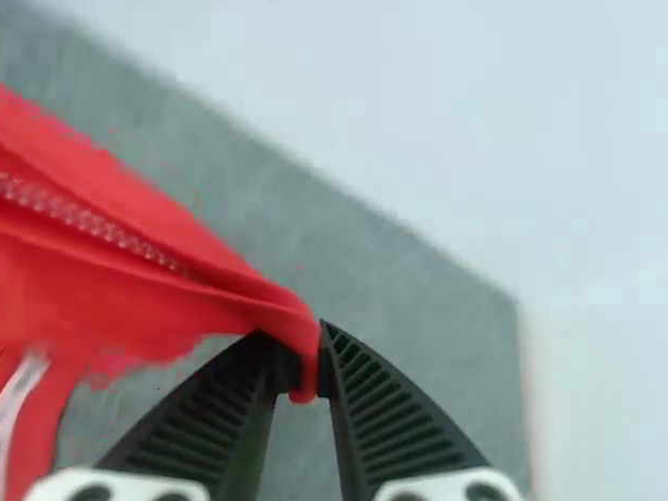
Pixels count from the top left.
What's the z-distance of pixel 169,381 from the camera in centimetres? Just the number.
26.5
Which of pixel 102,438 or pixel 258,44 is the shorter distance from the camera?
pixel 102,438
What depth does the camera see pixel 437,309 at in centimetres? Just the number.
46.3
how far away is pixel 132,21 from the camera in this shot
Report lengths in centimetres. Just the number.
32.6
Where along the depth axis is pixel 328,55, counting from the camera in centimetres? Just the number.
32.8
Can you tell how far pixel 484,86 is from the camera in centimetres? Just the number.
33.2
